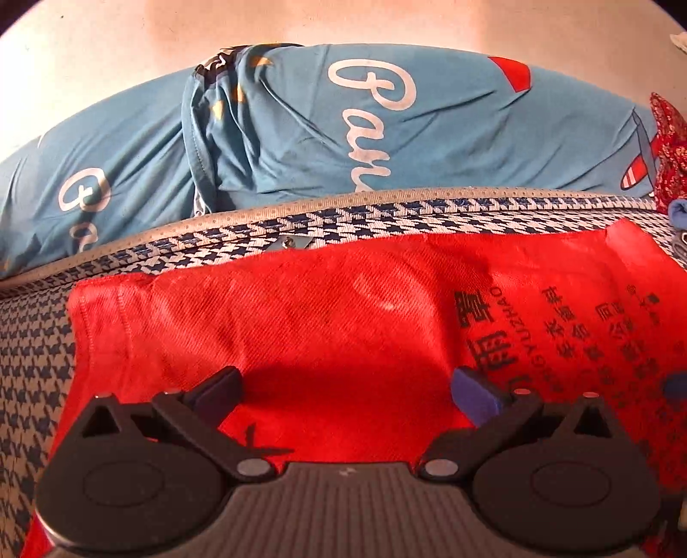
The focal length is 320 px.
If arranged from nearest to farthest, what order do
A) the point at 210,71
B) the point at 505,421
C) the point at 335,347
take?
1. the point at 505,421
2. the point at 335,347
3. the point at 210,71

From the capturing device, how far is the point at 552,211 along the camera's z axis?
0.289 m

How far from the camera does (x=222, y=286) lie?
169 mm

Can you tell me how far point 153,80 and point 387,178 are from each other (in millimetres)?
274

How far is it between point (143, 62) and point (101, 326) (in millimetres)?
332

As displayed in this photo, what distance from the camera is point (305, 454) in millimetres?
116

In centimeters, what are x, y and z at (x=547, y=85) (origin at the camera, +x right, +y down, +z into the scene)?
(24.3, -25.5, 26.0)

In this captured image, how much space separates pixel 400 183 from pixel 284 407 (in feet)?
0.769

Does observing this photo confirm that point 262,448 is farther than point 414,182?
No

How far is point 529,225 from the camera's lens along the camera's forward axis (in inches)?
9.93

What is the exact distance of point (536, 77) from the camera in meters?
0.259

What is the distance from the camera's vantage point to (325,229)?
0.261 meters

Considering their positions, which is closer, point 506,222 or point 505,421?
point 505,421

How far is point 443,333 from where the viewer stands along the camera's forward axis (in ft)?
0.499

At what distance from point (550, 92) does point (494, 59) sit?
0.080 m

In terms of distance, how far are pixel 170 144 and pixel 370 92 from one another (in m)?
0.194

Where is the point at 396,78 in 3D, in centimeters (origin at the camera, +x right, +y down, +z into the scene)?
(4.9, -21.0, 25.0)

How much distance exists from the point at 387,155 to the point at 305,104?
3.56 inches

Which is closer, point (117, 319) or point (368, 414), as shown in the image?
point (368, 414)

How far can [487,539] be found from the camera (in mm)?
38

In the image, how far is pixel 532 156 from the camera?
0.289 metres

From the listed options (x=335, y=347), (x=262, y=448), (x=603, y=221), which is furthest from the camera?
(x=603, y=221)

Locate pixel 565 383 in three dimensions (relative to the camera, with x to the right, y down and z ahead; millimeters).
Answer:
(113, 44, 131)
